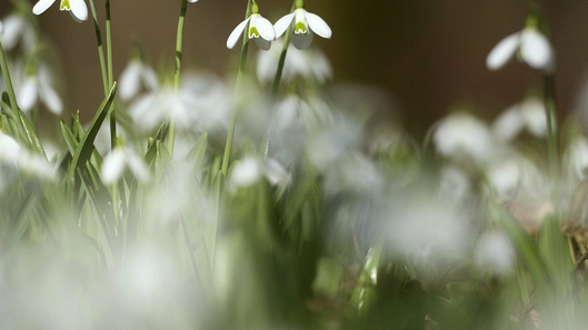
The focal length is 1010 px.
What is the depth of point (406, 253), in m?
0.51
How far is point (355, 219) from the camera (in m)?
0.55
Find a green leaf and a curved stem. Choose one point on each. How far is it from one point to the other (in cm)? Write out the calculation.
Green leaf: at (93, 129), depth ≈ 44.0 cm
Curved stem: at (178, 67), depth ≈ 48.1 cm
Offset in the image plane ≈ 4.6 cm
Depth offset = 48.1 - 44.0 = 4.1 cm
Distance = √(offset in the image plane² + depth offset²) = √(4.6² + 4.1²) = 6.2 cm
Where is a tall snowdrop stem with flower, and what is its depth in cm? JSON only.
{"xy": [238, 78], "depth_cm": 45.6}
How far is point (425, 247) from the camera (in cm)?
52.1
